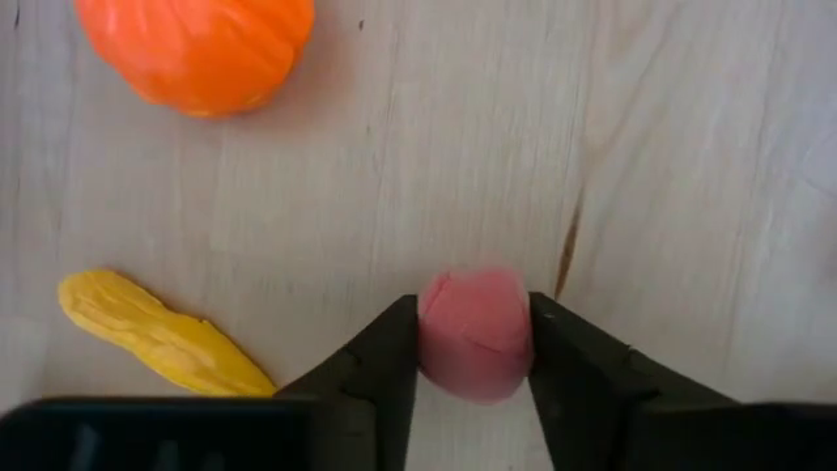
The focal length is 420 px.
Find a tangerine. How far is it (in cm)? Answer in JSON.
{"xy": [196, 52], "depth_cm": 8.5}
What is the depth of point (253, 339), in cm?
11.7
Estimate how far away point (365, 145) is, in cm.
11.4
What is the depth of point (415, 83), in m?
0.112
